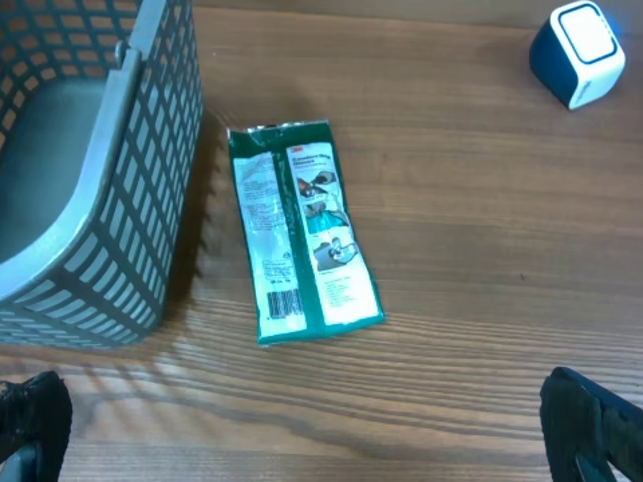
> Out of the spot at (213, 280) and the spot at (628, 161), which one is the farther away?
the spot at (628, 161)
> Please report the distance between the lens and the spot at (244, 89). I need it in metres. Roughly is fine.
0.63 m
> Estimate depth: the spot at (472, 279). I need it in metres. Roughly is fine.
0.51 m
